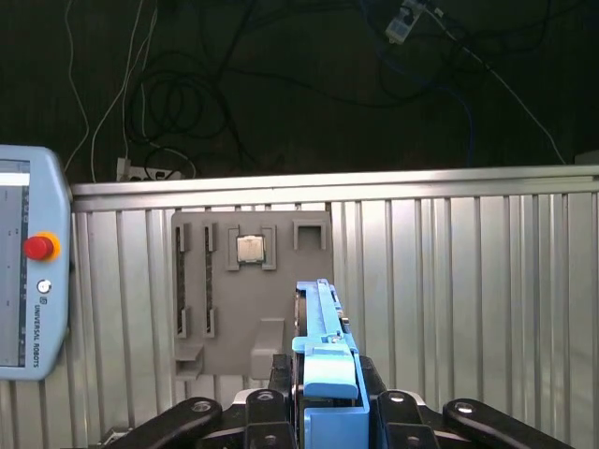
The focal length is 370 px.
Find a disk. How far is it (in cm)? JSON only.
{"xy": [319, 323], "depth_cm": 17.4}
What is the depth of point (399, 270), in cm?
49.5
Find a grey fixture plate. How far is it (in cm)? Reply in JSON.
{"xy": [211, 281], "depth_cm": 48.3}
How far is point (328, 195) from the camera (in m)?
0.490
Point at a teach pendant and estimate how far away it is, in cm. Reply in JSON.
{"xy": [28, 270], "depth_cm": 45.5}
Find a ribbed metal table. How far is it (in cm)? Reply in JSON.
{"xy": [468, 281], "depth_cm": 49.6}
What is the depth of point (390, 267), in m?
0.494
